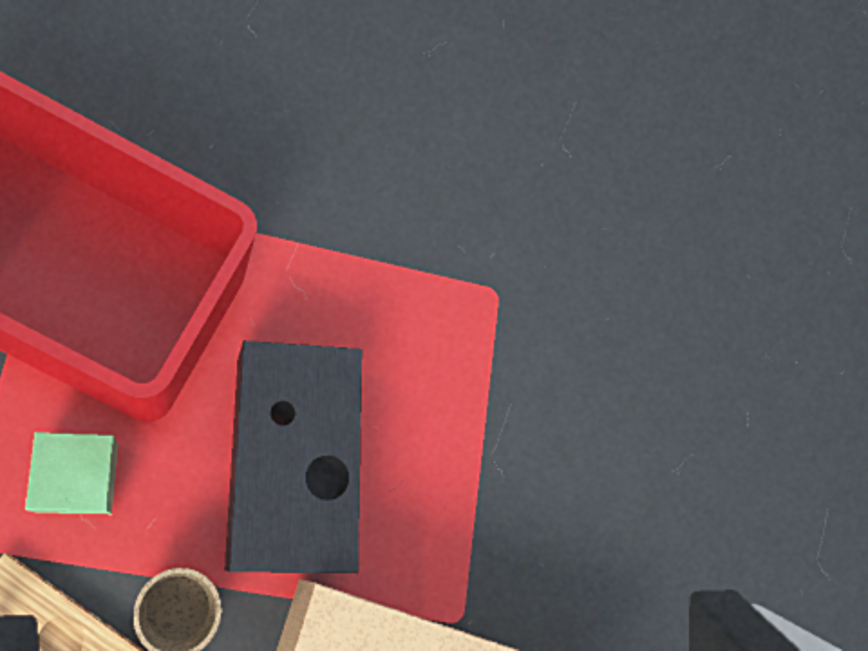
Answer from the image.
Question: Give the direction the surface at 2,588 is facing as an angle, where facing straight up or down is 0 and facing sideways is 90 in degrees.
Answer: 0

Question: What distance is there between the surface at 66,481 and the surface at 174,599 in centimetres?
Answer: 9.6

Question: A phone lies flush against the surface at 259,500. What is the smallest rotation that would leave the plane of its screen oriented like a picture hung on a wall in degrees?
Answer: 90

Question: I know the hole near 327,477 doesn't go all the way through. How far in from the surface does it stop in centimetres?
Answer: 2.9

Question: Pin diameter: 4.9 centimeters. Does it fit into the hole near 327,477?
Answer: no

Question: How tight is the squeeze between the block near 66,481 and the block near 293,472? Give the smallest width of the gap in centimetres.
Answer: 6.8

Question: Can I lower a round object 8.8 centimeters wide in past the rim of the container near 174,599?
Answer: no

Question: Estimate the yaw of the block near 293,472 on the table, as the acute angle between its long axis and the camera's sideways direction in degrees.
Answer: 89

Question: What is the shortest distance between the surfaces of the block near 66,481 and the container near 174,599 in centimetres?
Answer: 4.4

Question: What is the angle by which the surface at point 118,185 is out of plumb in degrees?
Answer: 0

